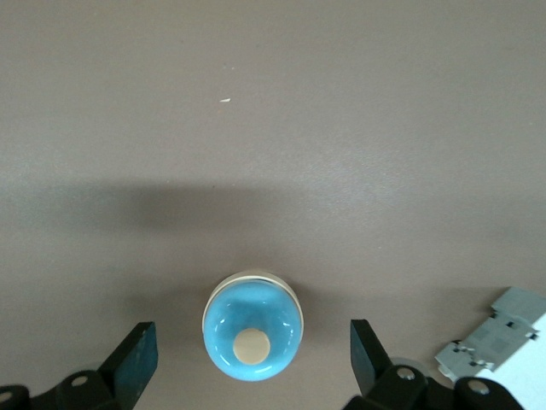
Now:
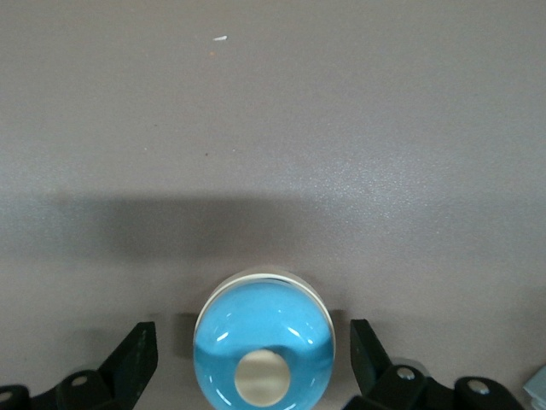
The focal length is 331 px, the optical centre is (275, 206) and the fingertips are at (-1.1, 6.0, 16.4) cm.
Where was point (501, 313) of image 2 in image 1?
[422, 305]
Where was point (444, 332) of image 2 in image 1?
[381, 318]
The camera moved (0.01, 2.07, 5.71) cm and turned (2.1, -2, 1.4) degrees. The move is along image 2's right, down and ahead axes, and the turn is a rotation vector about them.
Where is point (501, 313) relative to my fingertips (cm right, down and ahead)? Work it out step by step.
Same point in image 1: (422, 305)
Lens distortion: small
With the camera's turn undone = (422, 305) rotated by (-2.1, 2, -1.4) degrees = (440, 316)
Shift in x = 440 - 501 = -61 px
Pixels from centre = 440 - 275 = 165 px
Depth = (focal length × move right - pixels from centre × move ahead) / shift = (331 × 0.01 - 165 × 5.71) / (-61) = (3.31 - 942.15) / (-61) = -938.84 / (-61) = 15.4 cm
Right of the camera ≈ 10.7 cm
Down from the camera ≈ 5.1 cm
From the fingertips = (right, down, depth) - fingertips = (10.7, 5.1, 15.4) - (-1.1, 6.0, 16.4) = (11.8, -0.9, -1.0) cm
Is that point where the fingertips would close? no
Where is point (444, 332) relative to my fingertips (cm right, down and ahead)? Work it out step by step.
Same point in image 1: (381, 318)
Lens distortion: small
With the camera's turn undone = (381, 318) rotated by (-2.1, 2, -1.4) degrees = (398, 330)
Shift in x = 398 - 444 = -46 px
Pixels from centre = 398 - 275 = 123 px
Depth = (focal length × move right - pixels from centre × move ahead) / shift = (331 × 0.01 - 123 × 5.71) / (-46) = (3.31 - 702.33) / (-46) = -699.02 / (-46) = 15.2 cm
Right of the camera = (x - centre x) × depth / focal length = (444 - 275) × 15.2 / 331 = 7.8 cm
Down from the camera = (y - centre y) × depth / focal length = (332 - 206) × 15.2 / 331 = 5.8 cm
From the fingertips = (right, down, depth) - fingertips = (7.8, 5.8, 15.2) - (-1.1, 6.0, 16.4) = (8.9, -0.2, -1.2) cm
Is that point where the fingertips would close? no
